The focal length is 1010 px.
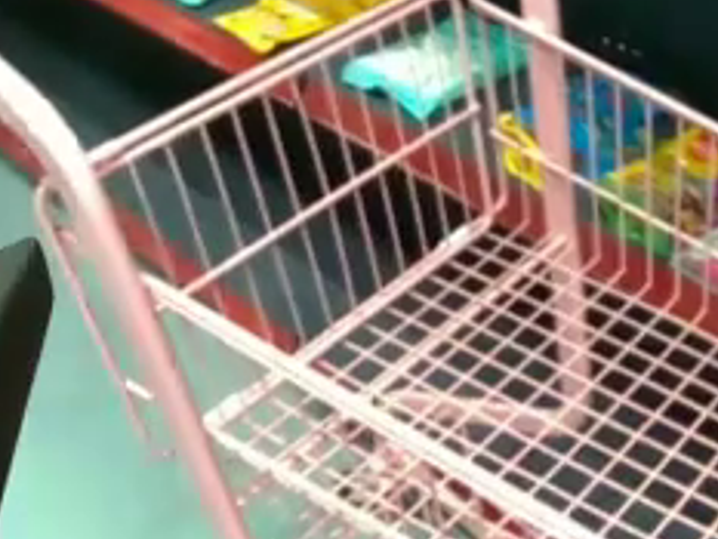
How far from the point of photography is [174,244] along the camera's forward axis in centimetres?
152.4

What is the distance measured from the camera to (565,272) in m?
0.782

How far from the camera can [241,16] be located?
1181 millimetres

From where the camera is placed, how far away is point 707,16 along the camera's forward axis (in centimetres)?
103.3
